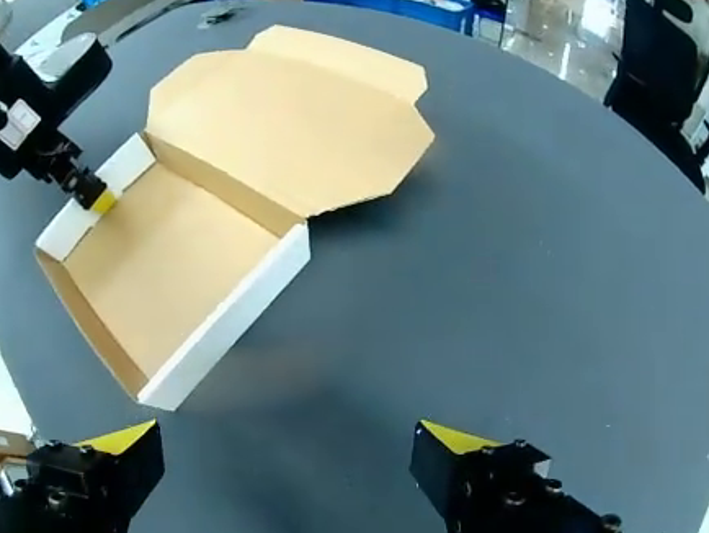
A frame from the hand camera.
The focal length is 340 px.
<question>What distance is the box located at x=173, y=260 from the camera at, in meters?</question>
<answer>That's 0.231 m.</answer>
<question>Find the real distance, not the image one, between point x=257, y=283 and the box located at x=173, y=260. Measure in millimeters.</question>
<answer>90 mm</answer>
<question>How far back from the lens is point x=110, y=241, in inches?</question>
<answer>Estimated at 9.5 in.</answer>
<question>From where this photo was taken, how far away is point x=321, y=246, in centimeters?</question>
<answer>That's 23.7 cm.</answer>
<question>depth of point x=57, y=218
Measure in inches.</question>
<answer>The depth is 8.5 in.</answer>
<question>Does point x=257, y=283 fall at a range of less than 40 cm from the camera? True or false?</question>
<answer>True.</answer>
